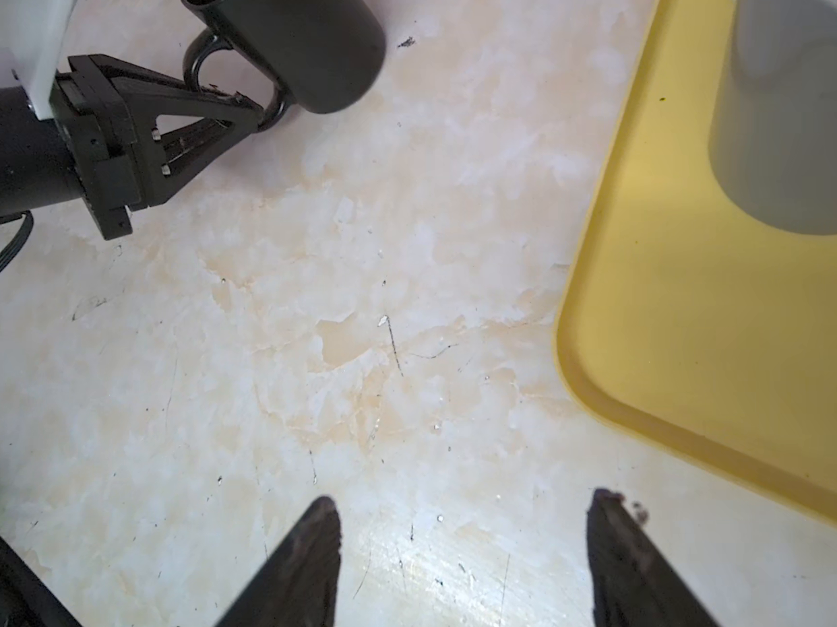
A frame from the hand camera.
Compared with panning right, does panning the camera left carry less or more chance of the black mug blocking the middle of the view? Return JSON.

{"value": "more"}

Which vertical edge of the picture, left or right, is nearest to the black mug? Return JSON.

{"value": "left"}

